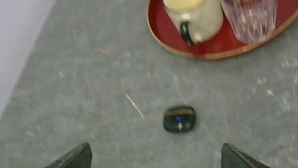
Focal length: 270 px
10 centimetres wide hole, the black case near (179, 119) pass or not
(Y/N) Y
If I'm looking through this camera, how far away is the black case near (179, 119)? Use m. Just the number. 0.421
